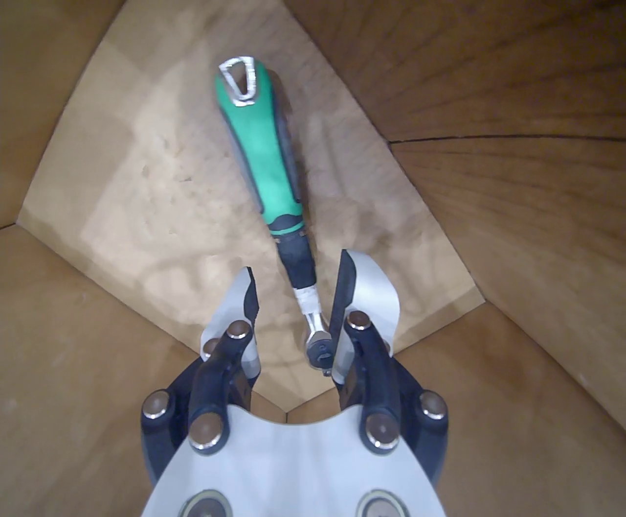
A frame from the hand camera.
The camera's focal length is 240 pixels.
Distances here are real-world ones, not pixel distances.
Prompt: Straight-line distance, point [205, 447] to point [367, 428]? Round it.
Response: about 2in

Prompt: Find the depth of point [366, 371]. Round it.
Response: about 3in

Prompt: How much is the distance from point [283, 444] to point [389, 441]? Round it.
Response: about 1in

